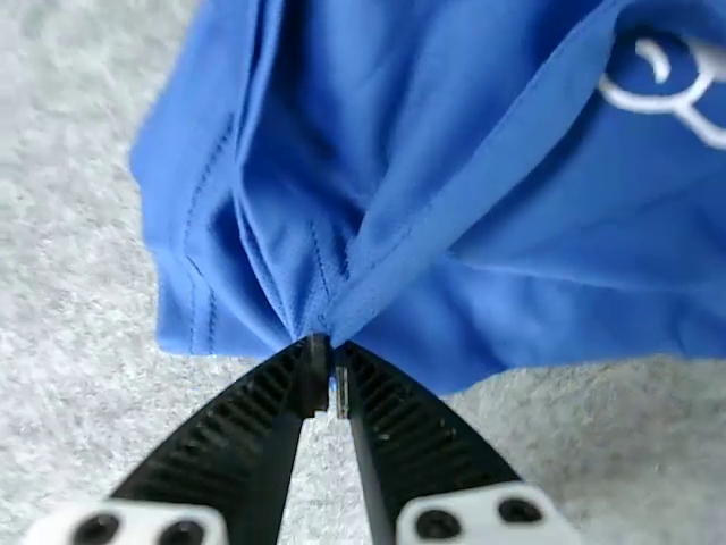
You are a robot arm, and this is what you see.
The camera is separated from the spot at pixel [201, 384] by 171 millimeters.
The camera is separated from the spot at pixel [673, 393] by 170 millimeters.
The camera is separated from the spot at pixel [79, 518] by 72 millimeters.
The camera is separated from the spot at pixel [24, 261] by 159 millimeters.
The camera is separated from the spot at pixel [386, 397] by 105 millimeters.
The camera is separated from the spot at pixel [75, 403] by 178 millimeters.
